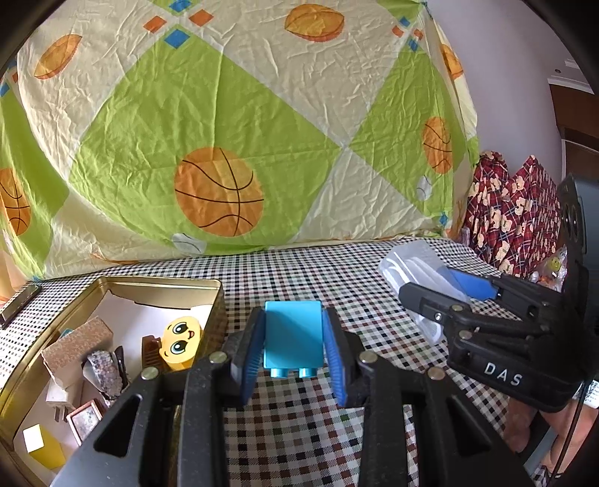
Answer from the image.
distance point (390, 206) and point (271, 356)
(in inches) They're about 18.4 inches apart.
Give me the range from the camera to point (273, 106). (in inches) 13.0 inches from the camera.
Give me the depth of point (327, 423). (in inches) Point (327, 423) sits about 5.6 inches away.
Depth order question: does point (271, 356) come after point (401, 170) going away from the camera? Write 1 for yes and 0 for no. 0
What depth does the camera see point (410, 182) at? (in inches) Close to 18.7 inches.
distance from camera to point (390, 206)? (in inches) It's roughly 18.9 inches from the lens.
